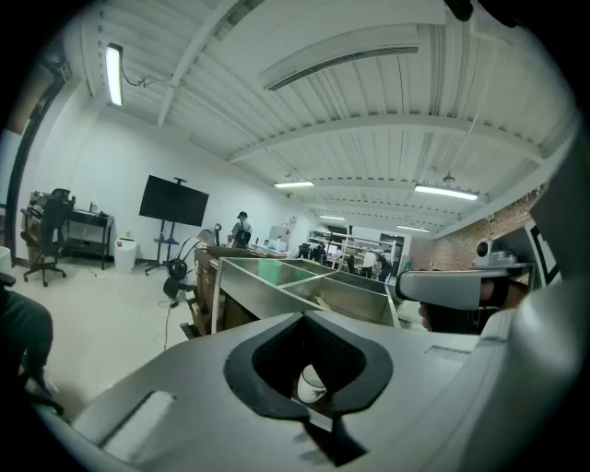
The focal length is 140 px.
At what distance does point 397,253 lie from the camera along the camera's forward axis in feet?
15.07

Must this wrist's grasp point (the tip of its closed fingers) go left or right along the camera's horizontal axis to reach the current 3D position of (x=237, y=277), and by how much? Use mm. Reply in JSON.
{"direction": "left", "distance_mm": 146}

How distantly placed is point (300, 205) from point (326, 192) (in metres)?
1.09

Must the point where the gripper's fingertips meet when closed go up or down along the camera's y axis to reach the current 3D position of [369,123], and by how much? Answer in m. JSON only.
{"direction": "up", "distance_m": 1.419}

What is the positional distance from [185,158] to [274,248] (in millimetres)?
3046

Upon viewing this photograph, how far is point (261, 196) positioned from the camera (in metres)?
4.05

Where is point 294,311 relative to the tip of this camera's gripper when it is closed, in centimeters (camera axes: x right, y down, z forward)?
(-1.2, 7.5, 11.2)

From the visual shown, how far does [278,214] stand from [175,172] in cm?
322.3

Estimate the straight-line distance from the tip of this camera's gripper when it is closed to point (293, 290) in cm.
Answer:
20.0

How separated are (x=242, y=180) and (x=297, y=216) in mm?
2086

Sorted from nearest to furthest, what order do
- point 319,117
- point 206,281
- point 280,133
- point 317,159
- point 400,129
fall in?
1. point 206,281
2. point 400,129
3. point 319,117
4. point 280,133
5. point 317,159

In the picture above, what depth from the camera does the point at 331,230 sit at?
4741 millimetres

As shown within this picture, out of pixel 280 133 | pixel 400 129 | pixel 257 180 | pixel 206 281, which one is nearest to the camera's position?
pixel 206 281

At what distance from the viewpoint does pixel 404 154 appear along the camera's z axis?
1712mm

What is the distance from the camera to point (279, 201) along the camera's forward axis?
4.68m

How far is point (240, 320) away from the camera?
333 mm

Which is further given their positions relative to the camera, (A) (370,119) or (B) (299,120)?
(B) (299,120)

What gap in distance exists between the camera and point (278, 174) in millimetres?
3656

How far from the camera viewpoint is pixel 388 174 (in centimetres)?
238.7

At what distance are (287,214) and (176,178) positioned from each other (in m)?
3.32

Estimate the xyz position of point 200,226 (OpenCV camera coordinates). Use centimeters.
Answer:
(-199.1, -21.4, 253.6)

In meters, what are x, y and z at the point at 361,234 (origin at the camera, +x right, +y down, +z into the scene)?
(2.163, -0.067, 4.385)

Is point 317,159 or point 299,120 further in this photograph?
point 317,159

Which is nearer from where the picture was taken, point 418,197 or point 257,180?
point 418,197

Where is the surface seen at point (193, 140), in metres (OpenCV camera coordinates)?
(-2.247, -2.087, 2.236)

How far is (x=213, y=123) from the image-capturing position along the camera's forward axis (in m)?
1.90

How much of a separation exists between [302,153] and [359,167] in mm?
1183
